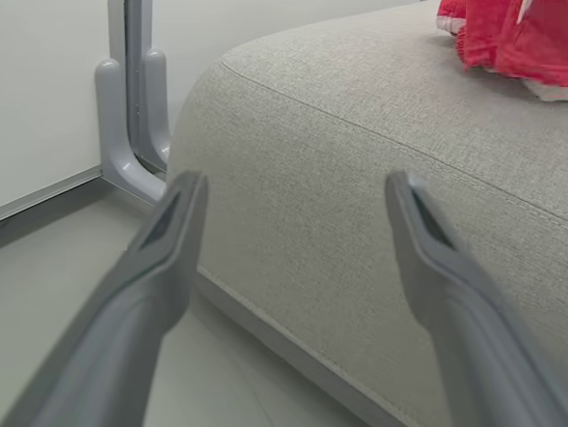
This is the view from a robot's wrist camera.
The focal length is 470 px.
Judging by eye, point (187, 107) is 46.4 cm from the camera.
The depth gap between point (525, 11) and the farther point (158, 110) is 41.4 cm.
The actual distance between point (515, 82) and point (113, 22) is close to 51.1 cm.
Depth-wise, point (515, 82) exceeds point (527, 225) by 9.2 cm.
The distance between the lens and point (365, 169) is 34.9 cm.
Point (113, 22) sits 61.9 cm from the camera.
